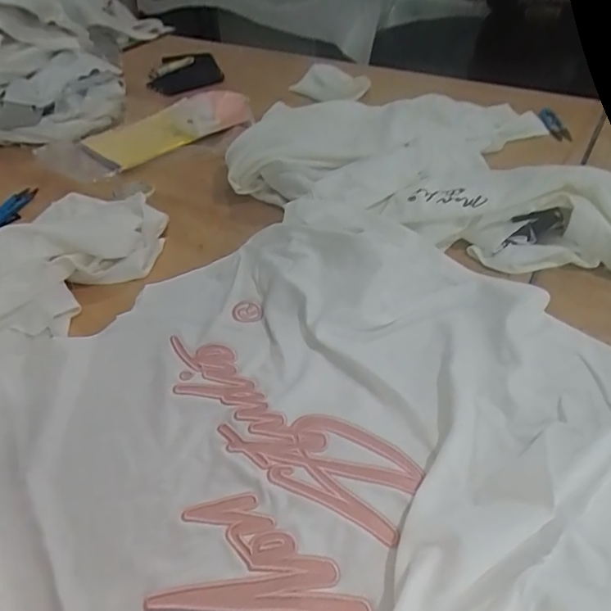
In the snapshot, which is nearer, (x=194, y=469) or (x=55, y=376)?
(x=194, y=469)

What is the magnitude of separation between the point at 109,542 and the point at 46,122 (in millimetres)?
831

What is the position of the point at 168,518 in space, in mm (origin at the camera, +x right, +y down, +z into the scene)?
(-111, 172, 378)

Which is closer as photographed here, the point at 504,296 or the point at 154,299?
the point at 504,296

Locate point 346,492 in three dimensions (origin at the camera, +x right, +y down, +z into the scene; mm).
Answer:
(33, 152, 381)

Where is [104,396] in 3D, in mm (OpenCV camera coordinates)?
(-202, 91, 470)

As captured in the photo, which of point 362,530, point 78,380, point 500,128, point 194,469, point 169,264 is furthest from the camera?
point 500,128

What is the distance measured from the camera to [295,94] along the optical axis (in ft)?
3.251

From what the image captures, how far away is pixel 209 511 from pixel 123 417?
0.443ft

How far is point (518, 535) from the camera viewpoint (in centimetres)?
33.5

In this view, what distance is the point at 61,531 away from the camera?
372 millimetres

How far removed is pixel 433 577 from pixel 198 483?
199 mm

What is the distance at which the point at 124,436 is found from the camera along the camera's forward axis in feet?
1.421

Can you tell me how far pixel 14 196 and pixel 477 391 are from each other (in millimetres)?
772

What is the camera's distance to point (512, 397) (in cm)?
43.8

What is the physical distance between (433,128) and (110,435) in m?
0.655

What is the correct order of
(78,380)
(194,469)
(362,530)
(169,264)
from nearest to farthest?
1. (362,530)
2. (194,469)
3. (78,380)
4. (169,264)

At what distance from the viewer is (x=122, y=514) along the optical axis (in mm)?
383

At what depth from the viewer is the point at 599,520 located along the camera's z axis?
355 mm

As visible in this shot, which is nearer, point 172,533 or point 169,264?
point 172,533

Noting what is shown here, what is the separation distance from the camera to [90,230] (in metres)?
0.586

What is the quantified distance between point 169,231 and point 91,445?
0.345 m

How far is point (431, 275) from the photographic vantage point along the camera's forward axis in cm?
55.7
